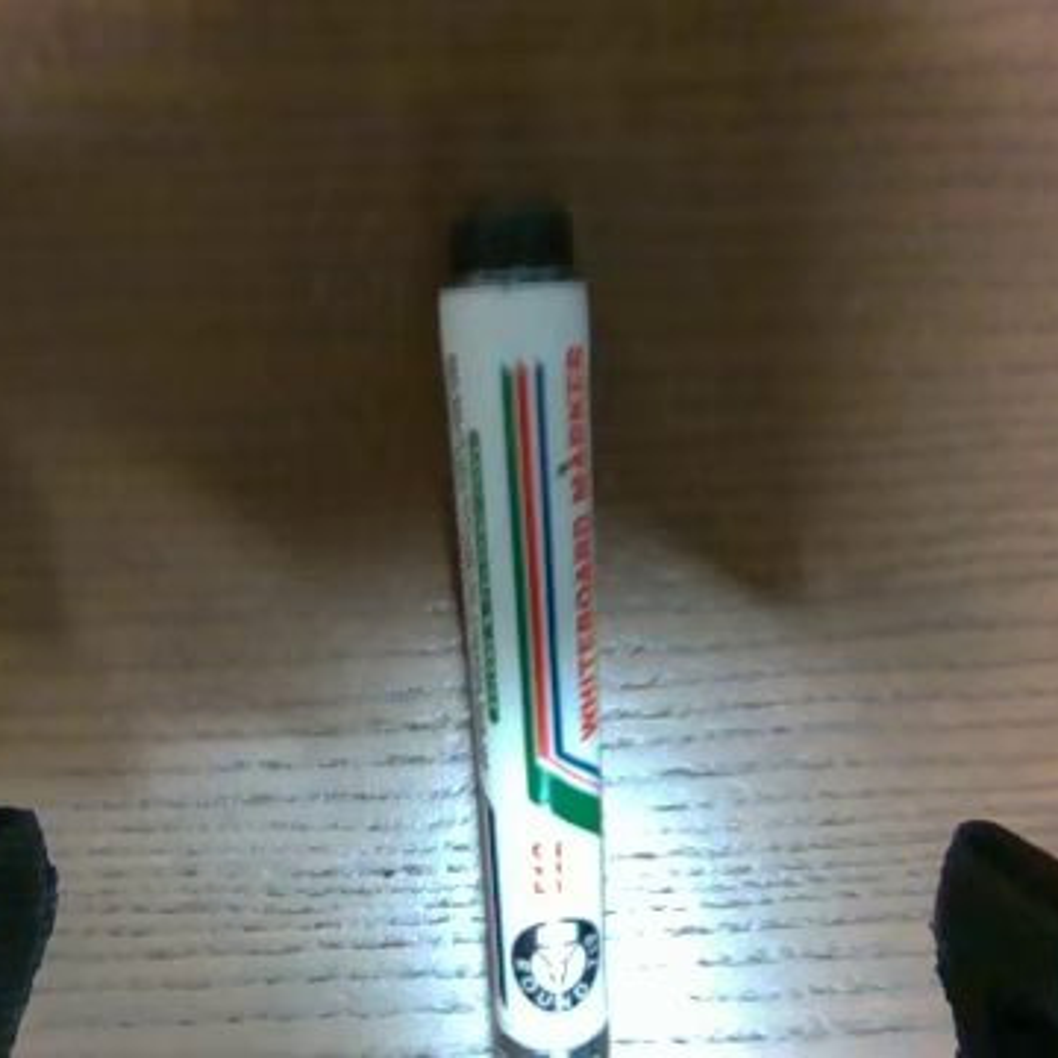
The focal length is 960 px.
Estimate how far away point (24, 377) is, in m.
0.110
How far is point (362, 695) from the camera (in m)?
0.122
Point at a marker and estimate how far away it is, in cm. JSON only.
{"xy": [515, 310], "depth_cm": 9.7}
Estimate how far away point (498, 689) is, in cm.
10.7
